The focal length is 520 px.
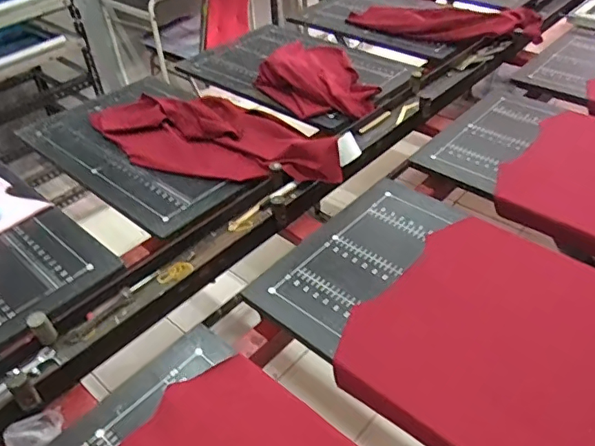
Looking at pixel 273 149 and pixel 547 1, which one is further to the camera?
pixel 547 1

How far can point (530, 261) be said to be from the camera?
0.886 meters

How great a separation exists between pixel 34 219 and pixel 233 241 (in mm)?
422

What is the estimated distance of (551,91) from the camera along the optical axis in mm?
1373

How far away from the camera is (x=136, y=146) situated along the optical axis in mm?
1191

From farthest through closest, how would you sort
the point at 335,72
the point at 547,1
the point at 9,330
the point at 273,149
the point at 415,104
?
the point at 547,1, the point at 335,72, the point at 415,104, the point at 273,149, the point at 9,330

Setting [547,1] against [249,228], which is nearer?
[249,228]

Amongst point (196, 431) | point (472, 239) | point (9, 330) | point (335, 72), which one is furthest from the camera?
point (335, 72)

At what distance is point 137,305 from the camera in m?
0.822

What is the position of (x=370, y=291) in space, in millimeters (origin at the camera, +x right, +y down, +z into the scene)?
(119, 112, 845)

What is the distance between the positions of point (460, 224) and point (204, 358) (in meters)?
0.494

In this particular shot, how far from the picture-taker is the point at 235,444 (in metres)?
0.617

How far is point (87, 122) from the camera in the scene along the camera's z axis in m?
1.305

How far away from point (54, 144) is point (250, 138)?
1.563 feet

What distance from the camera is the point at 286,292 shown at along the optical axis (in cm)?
83.2

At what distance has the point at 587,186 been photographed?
127.5cm

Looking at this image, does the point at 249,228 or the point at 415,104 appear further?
the point at 415,104

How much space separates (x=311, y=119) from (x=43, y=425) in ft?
2.986

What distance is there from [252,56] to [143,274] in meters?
0.939

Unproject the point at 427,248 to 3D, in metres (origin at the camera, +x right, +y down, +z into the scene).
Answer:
(0.231, 0.045, 0.921)

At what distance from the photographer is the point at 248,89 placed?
143.9 cm

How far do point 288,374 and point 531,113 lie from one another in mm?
1032

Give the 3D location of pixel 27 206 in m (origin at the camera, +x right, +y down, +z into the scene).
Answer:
(-0.541, -0.034, 1.038)
